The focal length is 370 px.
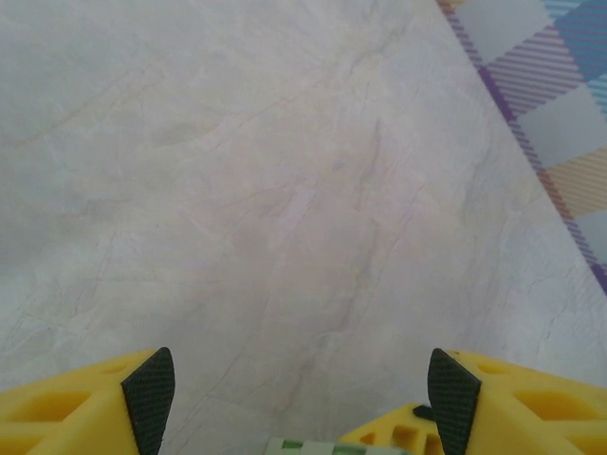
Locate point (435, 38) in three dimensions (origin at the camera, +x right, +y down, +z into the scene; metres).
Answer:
(0.161, -0.222, 0.431)

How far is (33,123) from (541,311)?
467 millimetres

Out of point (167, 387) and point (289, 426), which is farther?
point (289, 426)

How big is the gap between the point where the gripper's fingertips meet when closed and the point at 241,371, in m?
0.12

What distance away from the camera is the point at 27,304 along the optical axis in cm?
15.3

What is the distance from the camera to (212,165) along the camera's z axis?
0.22 metres

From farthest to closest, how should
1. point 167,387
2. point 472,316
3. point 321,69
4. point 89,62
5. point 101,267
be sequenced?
1. point 472,316
2. point 321,69
3. point 89,62
4. point 101,267
5. point 167,387

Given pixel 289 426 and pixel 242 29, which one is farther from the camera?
pixel 242 29

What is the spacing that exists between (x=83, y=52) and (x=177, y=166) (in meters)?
0.07

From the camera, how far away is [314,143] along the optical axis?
0.27 m

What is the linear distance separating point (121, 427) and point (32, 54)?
7.56 inches

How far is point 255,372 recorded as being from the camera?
200mm

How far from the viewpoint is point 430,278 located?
30.5 cm

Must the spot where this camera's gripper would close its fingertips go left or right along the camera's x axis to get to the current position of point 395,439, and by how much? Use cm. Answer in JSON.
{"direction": "right", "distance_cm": 4.2}

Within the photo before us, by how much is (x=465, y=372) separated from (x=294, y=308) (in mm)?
156

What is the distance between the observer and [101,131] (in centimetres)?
18.8

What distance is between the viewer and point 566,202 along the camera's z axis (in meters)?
0.55

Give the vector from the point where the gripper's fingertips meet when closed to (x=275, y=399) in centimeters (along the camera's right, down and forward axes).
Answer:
(-1.3, 5.8, 10.9)

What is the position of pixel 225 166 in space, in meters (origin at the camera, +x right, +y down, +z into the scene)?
(-0.044, -0.038, 0.224)

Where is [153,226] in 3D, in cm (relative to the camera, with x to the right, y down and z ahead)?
(-7.4, -0.1, 19.1)

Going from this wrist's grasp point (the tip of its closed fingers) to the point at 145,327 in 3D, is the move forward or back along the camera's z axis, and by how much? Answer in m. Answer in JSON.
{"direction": "forward", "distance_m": 0.083}

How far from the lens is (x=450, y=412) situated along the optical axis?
0.08m

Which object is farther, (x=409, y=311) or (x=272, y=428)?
(x=409, y=311)

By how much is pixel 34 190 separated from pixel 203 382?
4.68 inches

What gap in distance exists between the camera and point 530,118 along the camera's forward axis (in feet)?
1.72

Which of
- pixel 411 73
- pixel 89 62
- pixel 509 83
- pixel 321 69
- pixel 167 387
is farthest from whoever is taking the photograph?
pixel 509 83

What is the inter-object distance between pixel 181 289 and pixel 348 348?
114 millimetres
